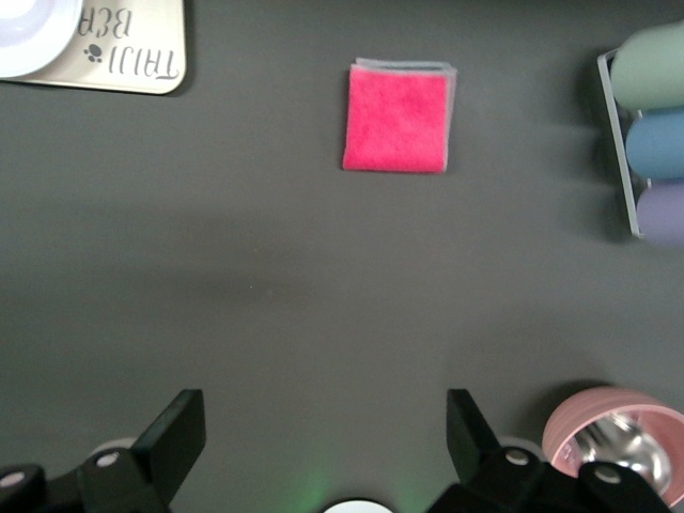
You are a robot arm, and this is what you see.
[INFO] range to point 526,335: 566 millimetres
[INFO] farther from camera (point 97,278 vs point 324,62): Point 97,278
[INFO] point 591,359 distance from viewpoint: 576 millimetres
[INFO] viewer distance to point 131,42: 459 millimetres
[INFO] sensor-to-point 314,169 distance: 501 millimetres
[INFO] depth to point 535,102: 475 millimetres
[INFO] point 97,278 to point 591,359 dist: 686 millimetres
